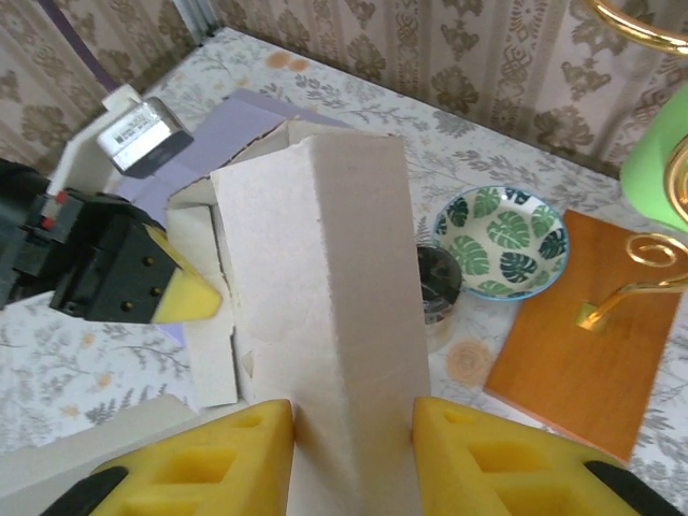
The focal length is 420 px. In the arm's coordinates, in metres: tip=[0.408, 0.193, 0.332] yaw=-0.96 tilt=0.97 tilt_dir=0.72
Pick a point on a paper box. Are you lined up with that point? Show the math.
Paper box: at (323, 258)
Going straight down, the gripper lands at: (352, 417)
Offset right in the picture ~ -0.001 m
Offset up in the picture ~ 0.024 m
Picture right, in the arm's axes = (cos(yaw), sin(yaw)) = (cos(-0.96), sin(-0.96)) = (0.574, -0.819)
Picture up, in the arm's axes = (-sin(yaw), cos(yaw)) = (0.819, 0.574)
Move = offset right * picture right + offset up * picture up = -0.001 * (0.574, -0.819) + 0.024 * (0.819, 0.574) = (0.019, 0.015) m
New position = tip + move = (0.408, 0.193) + (0.019, 0.015) = (0.427, 0.208) m
Length of the move = sqrt(0.019**2 + 0.015**2) = 0.024 m
Lined up (within 0.02 m)? 0.024 >= 0.02, so no
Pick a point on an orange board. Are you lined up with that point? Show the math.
Orange board: at (575, 344)
Going straight down, the gripper lands at: (352, 417)
Offset right in the picture ~ 0.160 m
Offset up in the picture ~ 0.100 m
Picture right, in the arm's axes = (cos(yaw), sin(yaw)) = (cos(-0.96), sin(-0.96)) = (0.574, -0.819)
Picture up, in the arm's axes = (-sin(yaw), cos(yaw)) = (0.819, 0.574)
Move = offset right * picture right + offset up * picture up = 0.160 * (0.574, -0.819) + 0.100 * (0.819, 0.574) = (0.174, -0.074) m
New position = tip + move = (0.408, 0.193) + (0.174, -0.074) = (0.582, 0.119) m
Length of the move = sqrt(0.174**2 + (-0.074)**2) = 0.189 m
Lined up (within 0.02 m)? 0.189 >= 0.02, so no
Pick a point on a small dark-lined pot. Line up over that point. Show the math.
Small dark-lined pot: at (439, 282)
Going straight down, the gripper lands at: (352, 417)
Offset right in the picture ~ 0.039 m
Offset up in the picture ~ 0.128 m
Picture right, in the arm's axes = (cos(yaw), sin(yaw)) = (cos(-0.96), sin(-0.96)) = (0.574, -0.819)
Picture up, in the arm's axes = (-sin(yaw), cos(yaw)) = (0.819, 0.574)
Move = offset right * picture right + offset up * picture up = 0.039 * (0.574, -0.819) + 0.128 * (0.819, 0.574) = (0.127, 0.042) m
New position = tip + move = (0.408, 0.193) + (0.127, 0.042) = (0.535, 0.235) m
Length of the move = sqrt(0.127**2 + 0.042**2) = 0.134 m
Lined up already (within 0.02 m)? 0.134 >= 0.02, so no
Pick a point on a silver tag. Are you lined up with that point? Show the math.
Silver tag: at (138, 134)
Going straight down, the gripper lands at: (352, 417)
Offset right in the picture ~ -0.121 m
Offset up in the picture ~ 0.157 m
Picture right, in the arm's axes = (cos(yaw), sin(yaw)) = (cos(-0.96), sin(-0.96)) = (0.574, -0.819)
Picture up, in the arm's axes = (-sin(yaw), cos(yaw)) = (0.819, 0.574)
Move = offset right * picture right + offset up * picture up = -0.121 * (0.574, -0.819) + 0.157 * (0.819, 0.574) = (0.059, 0.189) m
New position = tip + move = (0.408, 0.193) + (0.059, 0.189) = (0.467, 0.382) m
Length of the move = sqrt(0.059**2 + 0.189**2) = 0.198 m
Lined up (within 0.02 m)? 0.198 >= 0.02, so no
